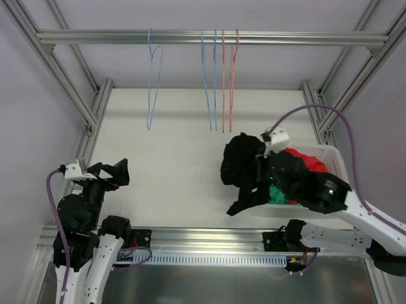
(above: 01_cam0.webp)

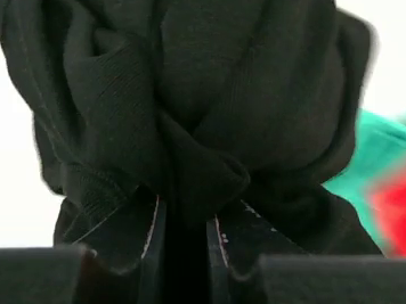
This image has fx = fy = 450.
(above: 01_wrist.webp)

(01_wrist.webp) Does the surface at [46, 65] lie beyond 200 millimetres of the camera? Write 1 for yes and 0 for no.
0

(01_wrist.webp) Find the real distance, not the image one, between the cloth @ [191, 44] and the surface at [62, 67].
~33 millimetres.

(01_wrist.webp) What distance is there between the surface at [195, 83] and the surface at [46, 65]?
~38 millimetres.

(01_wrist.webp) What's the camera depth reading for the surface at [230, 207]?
~102 millimetres.

